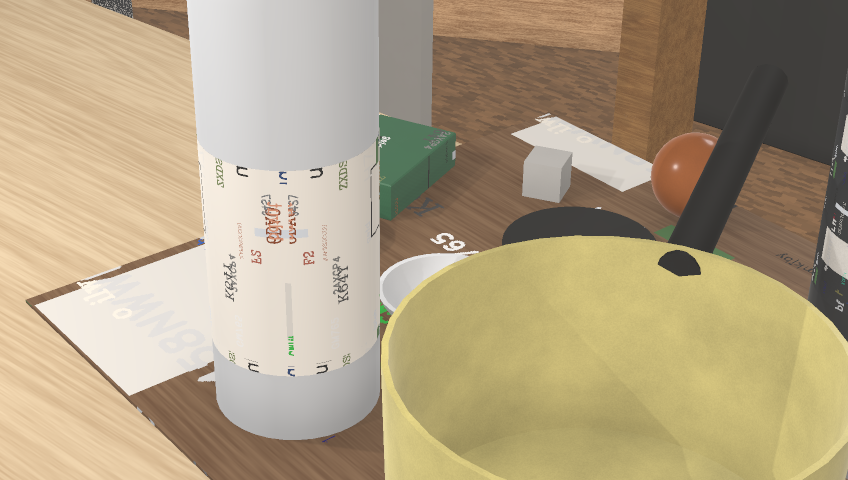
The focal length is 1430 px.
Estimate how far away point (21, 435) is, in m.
0.74
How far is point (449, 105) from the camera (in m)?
3.34
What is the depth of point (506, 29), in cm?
365.9
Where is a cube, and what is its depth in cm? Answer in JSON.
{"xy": [547, 174], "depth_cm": 94.9}
